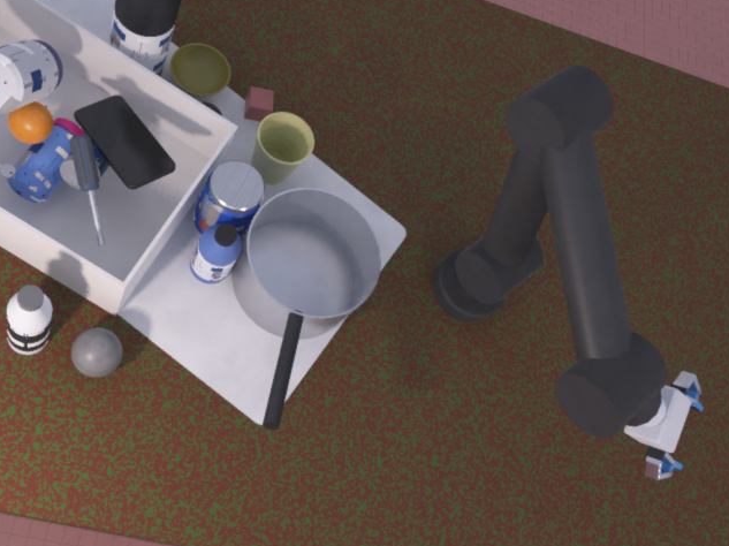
### Determine whether the cup seen at x=282, y=145 is located at a distance greater than 3.1ft from the camera. Answer yes or no.
Yes.

### Distance from the cup seen at x=282, y=145 to pixel x=54, y=174 in feet? Answer in a sentence.
The actual distance between pixel x=54, y=174 and the cup seen at x=282, y=145 is close to 1.2ft.

### Say which is nearer to the lens: the jar seen at x=44, y=162 or pixel x=685, y=224. Answer in a sentence.
Out of the jar seen at x=44, y=162 and pixel x=685, y=224, closest to the camera is the jar seen at x=44, y=162.

### In this image, is the block seen at x=258, y=104 over 7.2ft away from the camera? Answer yes or no.
No.

### At what distance from the camera does pixel x=133, y=84 appear in feet? Answer in a sentence.
The camera is separated from pixel x=133, y=84 by 4.4ft.

